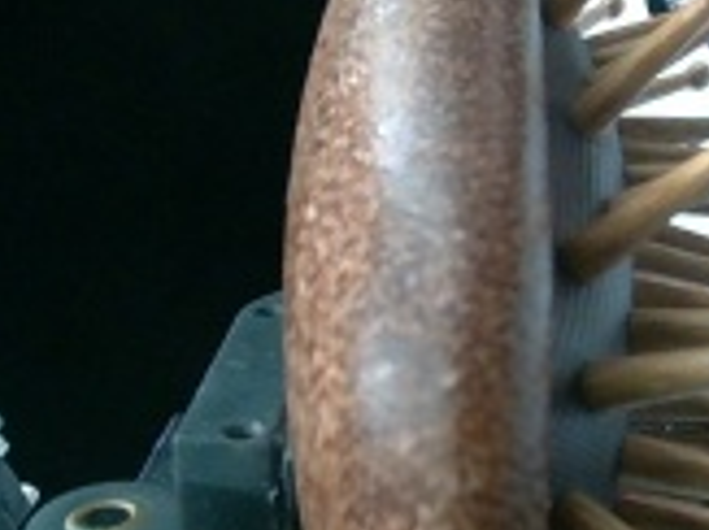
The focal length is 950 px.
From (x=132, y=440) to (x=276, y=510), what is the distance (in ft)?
4.250

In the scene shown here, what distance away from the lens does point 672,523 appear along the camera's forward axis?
0.246 feet

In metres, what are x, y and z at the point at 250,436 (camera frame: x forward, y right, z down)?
(0.079, -0.008, 0.014)

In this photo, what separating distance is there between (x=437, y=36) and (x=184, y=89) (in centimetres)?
130.9

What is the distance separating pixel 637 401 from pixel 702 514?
1.2 cm

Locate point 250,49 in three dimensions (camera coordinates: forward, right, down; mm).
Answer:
(1374, -144, -305)

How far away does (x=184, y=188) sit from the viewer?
4.388 ft

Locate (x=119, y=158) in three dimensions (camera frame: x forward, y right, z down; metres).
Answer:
(1.295, -0.309, -0.141)

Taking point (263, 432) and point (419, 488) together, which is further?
point (263, 432)

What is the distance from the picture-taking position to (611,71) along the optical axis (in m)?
0.079

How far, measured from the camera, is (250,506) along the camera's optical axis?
7.6cm

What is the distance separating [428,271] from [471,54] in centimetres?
1.5

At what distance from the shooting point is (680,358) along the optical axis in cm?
7.1

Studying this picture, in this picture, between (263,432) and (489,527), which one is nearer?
(489,527)

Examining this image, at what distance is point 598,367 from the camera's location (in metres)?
0.073

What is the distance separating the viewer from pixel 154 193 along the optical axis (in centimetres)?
132.0

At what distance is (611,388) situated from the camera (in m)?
0.072

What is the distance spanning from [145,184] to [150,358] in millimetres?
238

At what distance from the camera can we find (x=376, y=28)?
6.5cm

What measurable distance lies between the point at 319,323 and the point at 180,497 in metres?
0.024
